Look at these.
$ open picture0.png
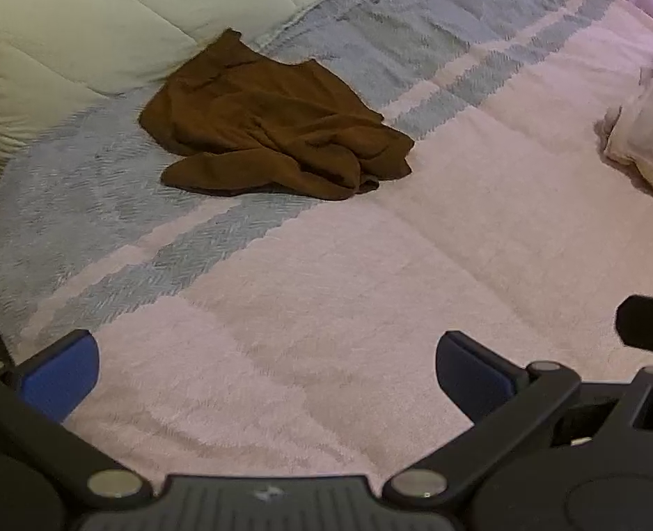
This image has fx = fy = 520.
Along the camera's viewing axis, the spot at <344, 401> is 52.9 cm out.
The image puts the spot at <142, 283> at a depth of 55.8 cm.
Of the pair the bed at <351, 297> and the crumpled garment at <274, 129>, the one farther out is the crumpled garment.
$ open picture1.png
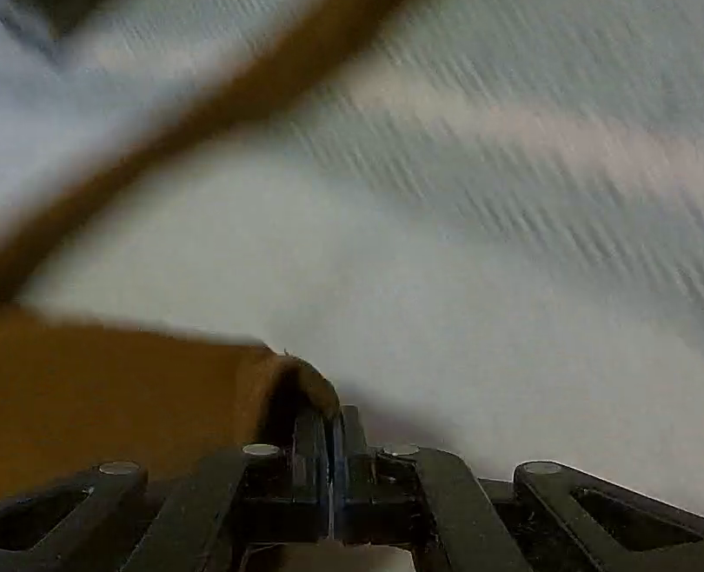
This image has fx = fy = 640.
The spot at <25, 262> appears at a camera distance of 36.3 cm.
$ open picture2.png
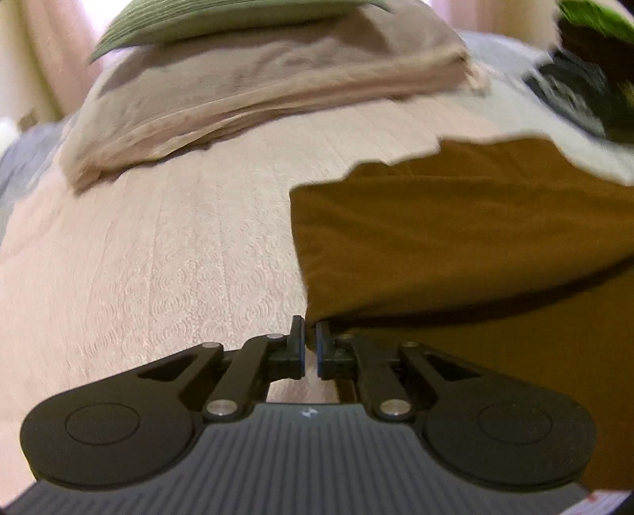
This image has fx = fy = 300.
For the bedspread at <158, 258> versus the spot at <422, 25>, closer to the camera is the bedspread at <158, 258>.
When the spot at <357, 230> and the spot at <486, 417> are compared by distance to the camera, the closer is the spot at <486, 417>.
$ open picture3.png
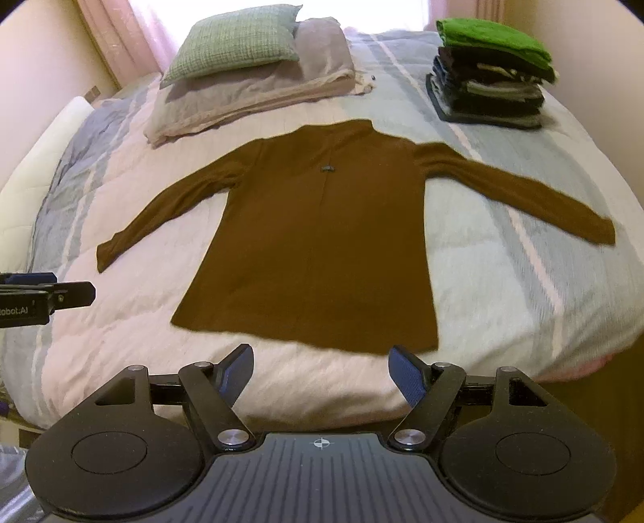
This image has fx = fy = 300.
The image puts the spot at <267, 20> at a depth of 68.7 cm.
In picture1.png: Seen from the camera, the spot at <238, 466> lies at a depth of 9.2 cm.
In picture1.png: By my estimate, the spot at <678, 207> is 21.9 cm from the camera.
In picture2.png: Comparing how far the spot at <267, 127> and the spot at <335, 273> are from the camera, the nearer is the spot at <335, 273>.
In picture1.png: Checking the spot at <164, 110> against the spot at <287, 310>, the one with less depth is the spot at <287, 310>.
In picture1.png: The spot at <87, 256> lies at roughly 35.3 cm from the camera.
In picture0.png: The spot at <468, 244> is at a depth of 69.7 cm.
